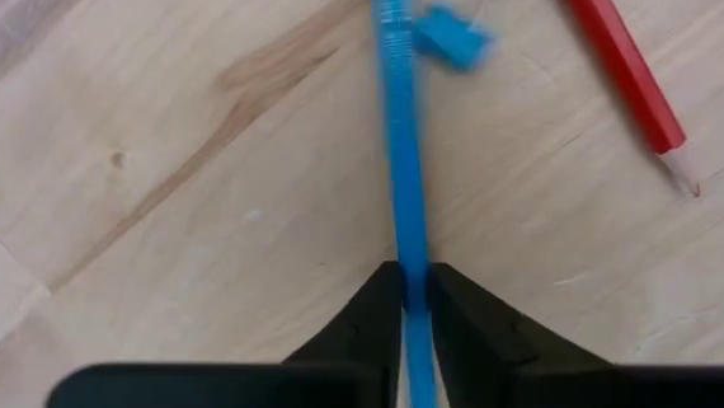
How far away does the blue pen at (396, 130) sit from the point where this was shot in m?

0.099

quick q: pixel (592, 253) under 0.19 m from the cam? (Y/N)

Y

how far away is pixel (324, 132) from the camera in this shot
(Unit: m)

0.102

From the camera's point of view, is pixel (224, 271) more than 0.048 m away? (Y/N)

Y

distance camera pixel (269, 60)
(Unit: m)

0.099

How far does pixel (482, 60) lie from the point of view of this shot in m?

0.097

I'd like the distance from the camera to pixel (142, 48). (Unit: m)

0.100

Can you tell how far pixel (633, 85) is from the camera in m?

0.094

